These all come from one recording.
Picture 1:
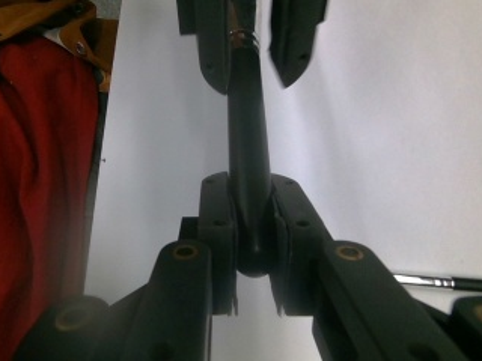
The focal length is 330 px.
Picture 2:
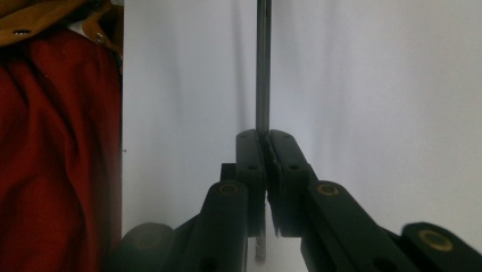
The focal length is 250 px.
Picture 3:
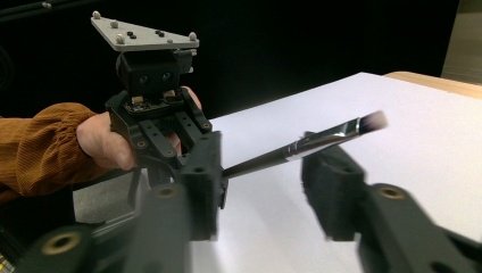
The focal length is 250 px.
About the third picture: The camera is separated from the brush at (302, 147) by 7.3 cm.
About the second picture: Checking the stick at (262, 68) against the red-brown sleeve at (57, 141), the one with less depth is the stick.
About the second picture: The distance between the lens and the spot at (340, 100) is 16.7 cm.
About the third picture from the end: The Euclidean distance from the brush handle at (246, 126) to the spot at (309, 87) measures 10.6 cm.
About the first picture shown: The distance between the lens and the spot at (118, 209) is 17.5 cm.
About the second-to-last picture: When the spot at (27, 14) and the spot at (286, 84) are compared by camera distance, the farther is the spot at (27, 14).
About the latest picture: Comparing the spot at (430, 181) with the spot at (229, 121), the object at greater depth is the spot at (229, 121).
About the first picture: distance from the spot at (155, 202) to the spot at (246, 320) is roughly 7.6 cm
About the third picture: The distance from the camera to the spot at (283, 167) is 32.1 cm.
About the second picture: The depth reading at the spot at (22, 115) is 22.8 cm.
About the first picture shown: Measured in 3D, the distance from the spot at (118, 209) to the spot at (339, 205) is 11.7 cm.
